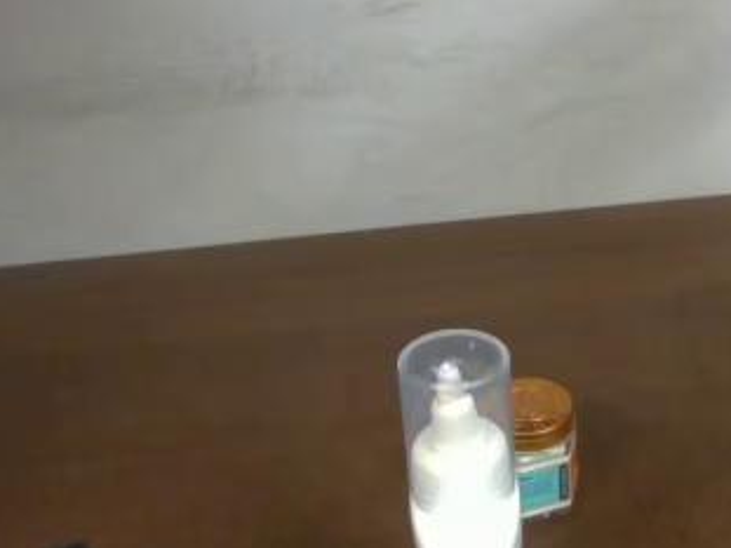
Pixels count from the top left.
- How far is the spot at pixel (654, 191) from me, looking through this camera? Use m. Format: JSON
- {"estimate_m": 0.606}
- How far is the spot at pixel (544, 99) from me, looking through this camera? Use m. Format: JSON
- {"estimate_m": 0.582}
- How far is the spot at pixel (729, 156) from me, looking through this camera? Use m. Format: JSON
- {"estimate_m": 0.586}
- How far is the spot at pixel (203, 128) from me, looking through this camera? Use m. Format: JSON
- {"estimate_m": 0.621}
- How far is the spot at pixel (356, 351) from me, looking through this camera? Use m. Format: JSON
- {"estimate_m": 0.475}
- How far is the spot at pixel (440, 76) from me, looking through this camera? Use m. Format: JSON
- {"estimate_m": 0.584}
